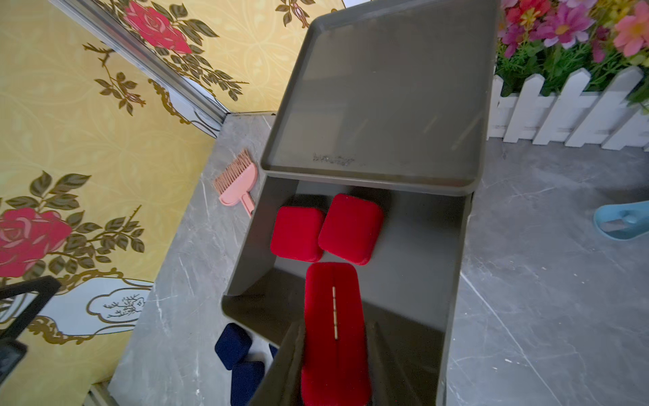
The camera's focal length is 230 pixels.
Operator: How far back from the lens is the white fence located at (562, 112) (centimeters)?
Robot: Approx. 27.5 cm.
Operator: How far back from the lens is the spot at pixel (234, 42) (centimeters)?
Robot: Approx. 45.8 cm.
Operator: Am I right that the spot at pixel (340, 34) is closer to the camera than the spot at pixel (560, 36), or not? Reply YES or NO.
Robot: NO.
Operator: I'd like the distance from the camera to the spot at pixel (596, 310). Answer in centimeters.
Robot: Approx. 25.4 cm.
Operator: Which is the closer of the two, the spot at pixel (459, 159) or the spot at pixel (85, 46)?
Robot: The spot at pixel (459, 159).
